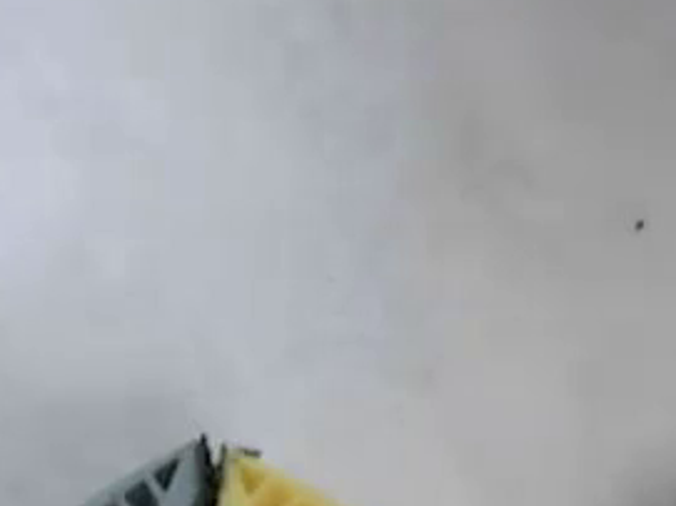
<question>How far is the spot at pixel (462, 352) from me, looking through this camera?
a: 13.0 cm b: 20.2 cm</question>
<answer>a</answer>
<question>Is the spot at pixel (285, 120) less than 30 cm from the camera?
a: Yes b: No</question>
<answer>a</answer>
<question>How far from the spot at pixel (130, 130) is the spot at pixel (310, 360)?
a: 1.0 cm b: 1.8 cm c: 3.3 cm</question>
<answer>c</answer>
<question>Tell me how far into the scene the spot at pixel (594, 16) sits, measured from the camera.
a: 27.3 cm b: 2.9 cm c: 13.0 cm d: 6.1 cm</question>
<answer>c</answer>
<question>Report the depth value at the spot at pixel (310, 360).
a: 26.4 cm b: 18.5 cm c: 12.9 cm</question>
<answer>c</answer>
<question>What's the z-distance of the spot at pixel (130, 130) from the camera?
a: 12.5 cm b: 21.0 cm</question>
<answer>a</answer>
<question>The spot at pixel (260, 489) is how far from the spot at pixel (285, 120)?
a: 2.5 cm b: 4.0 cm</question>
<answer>b</answer>
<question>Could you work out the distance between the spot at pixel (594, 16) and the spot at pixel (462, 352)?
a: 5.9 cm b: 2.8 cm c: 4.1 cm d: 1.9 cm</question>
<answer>c</answer>
